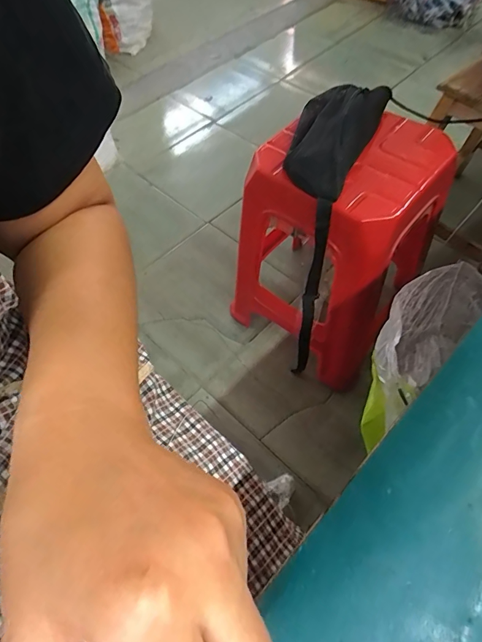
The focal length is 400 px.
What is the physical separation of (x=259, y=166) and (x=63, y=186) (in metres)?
0.495

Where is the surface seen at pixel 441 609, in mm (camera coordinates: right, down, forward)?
(85, 123, 170)

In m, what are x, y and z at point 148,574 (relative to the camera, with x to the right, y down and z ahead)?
(-0.026, 0.071, 0.113)

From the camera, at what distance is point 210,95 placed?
1.657m

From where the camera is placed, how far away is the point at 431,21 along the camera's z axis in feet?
5.539

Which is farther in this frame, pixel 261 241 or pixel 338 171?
pixel 261 241

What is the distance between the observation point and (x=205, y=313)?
110.5 centimetres

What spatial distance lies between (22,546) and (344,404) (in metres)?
0.857

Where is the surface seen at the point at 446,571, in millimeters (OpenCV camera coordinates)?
(91, 111, 177)

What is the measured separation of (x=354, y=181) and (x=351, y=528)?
60.9cm

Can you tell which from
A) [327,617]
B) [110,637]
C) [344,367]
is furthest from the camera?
[344,367]

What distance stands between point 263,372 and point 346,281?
382mm

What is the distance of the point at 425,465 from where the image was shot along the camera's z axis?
200 millimetres

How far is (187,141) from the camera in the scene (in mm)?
1548

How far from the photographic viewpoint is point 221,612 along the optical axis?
121 mm

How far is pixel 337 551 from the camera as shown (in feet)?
0.596

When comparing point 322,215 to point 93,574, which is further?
point 322,215

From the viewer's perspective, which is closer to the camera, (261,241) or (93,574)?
(93,574)

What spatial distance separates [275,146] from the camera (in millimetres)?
702

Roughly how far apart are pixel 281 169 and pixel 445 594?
59.8 cm

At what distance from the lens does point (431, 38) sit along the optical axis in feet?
5.442

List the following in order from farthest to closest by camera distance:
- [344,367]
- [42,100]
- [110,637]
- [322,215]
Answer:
[344,367] → [322,215] → [42,100] → [110,637]

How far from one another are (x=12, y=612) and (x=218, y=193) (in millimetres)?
1303
